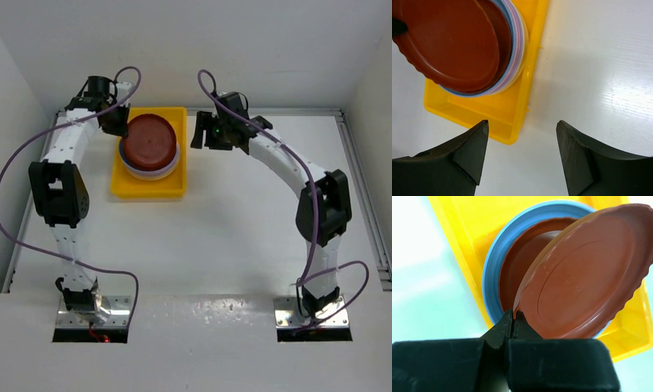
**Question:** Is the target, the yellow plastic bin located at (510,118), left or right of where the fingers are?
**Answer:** The answer is left.

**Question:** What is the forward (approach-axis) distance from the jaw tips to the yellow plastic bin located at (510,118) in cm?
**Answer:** 12.0 centimetres in the pointing direction.

